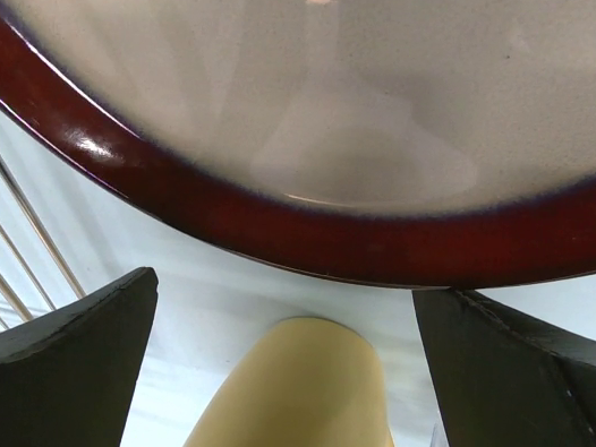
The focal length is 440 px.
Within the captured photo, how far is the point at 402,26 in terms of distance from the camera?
0.301ft

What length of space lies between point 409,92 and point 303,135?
0.094 ft

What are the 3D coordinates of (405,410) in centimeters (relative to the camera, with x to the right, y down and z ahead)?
(5.2, 9.1, 21.2)

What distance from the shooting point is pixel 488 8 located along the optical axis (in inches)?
3.34

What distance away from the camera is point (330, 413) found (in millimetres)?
155

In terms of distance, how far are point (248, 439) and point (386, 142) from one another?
0.104m

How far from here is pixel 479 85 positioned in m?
0.094

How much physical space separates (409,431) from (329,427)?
0.092 meters

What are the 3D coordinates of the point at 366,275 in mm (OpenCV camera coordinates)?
(18, 14, 116)

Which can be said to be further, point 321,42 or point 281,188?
point 281,188

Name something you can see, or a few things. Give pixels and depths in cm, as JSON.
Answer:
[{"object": "cream-yellow mug", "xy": [296, 413], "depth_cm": 15.1}]

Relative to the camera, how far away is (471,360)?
9.9 centimetres

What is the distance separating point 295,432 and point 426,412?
90 millimetres

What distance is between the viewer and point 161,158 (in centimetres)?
12.6

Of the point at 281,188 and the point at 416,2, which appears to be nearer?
the point at 416,2

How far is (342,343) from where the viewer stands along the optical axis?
0.579 ft

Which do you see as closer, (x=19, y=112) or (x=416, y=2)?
(x=416, y=2)

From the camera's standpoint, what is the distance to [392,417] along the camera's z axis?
219 millimetres
